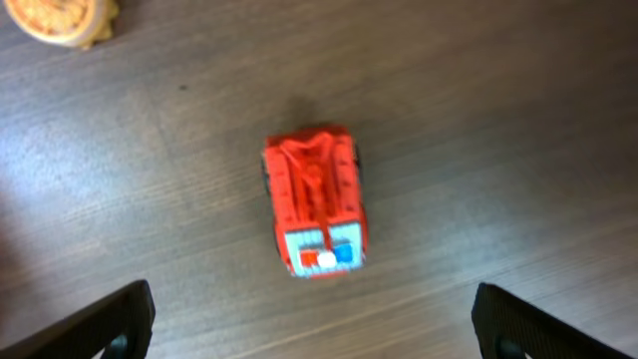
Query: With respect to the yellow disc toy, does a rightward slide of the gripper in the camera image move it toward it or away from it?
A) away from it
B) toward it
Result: A
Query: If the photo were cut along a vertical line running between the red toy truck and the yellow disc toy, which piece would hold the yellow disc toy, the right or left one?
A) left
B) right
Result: A
